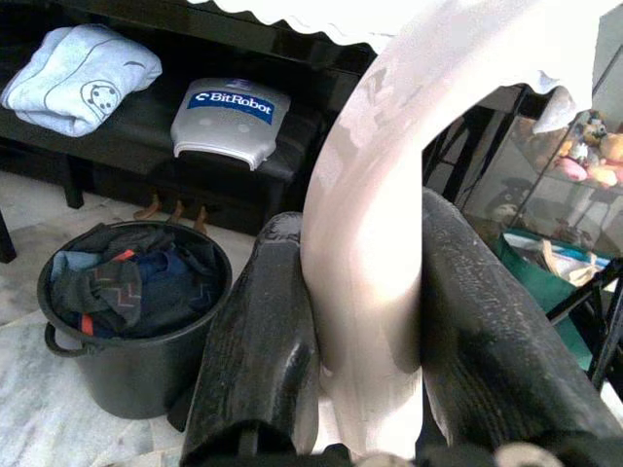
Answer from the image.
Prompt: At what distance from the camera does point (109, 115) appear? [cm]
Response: 64.5 cm

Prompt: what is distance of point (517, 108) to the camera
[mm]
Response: 593 mm

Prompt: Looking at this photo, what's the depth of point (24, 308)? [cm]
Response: 80.9 cm

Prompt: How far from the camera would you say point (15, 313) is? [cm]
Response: 79.6 cm

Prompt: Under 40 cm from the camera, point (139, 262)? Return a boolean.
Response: false

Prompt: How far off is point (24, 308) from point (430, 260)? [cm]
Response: 97.8 cm

